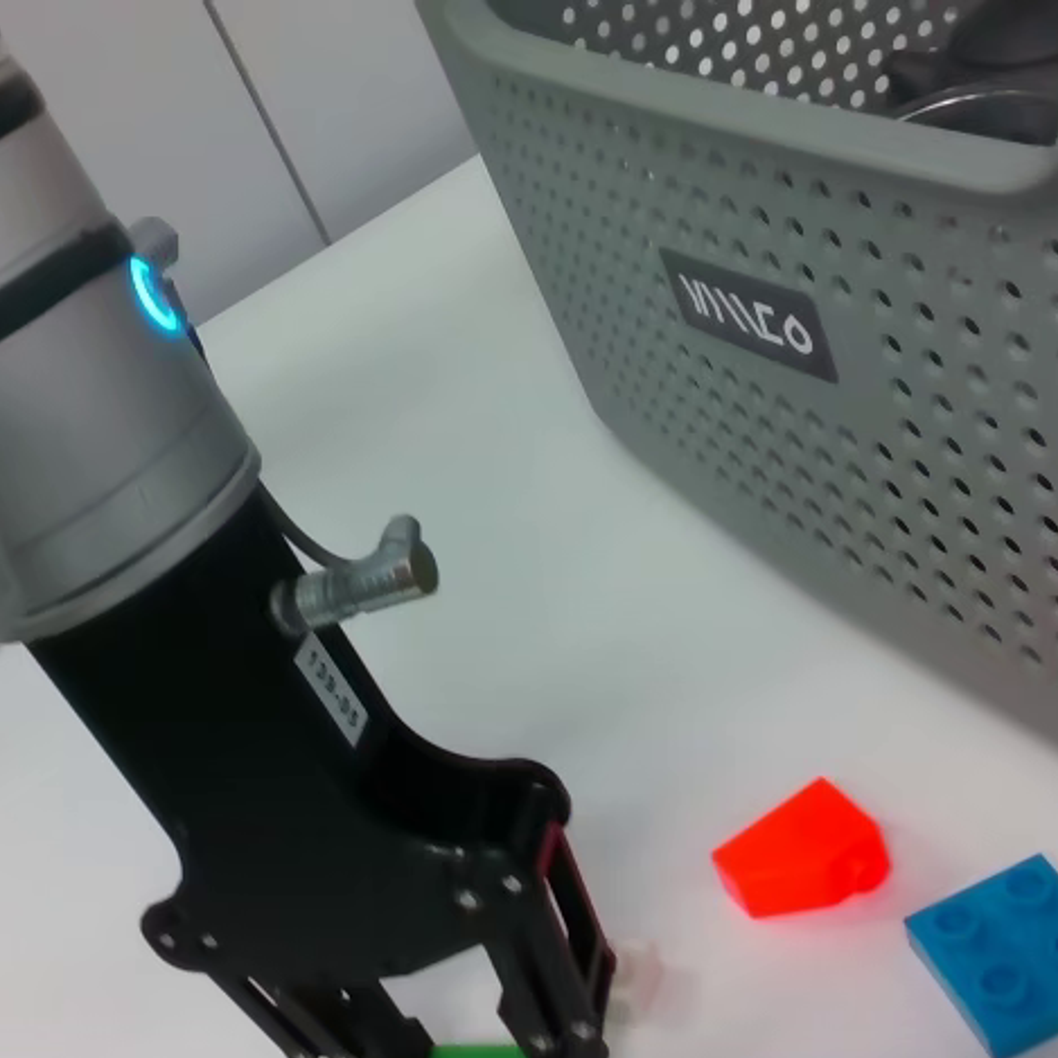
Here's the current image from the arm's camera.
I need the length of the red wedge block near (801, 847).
Looks like 34 mm.
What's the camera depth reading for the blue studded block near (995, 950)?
It's 265 mm away.
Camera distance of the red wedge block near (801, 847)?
The depth is 294 mm.
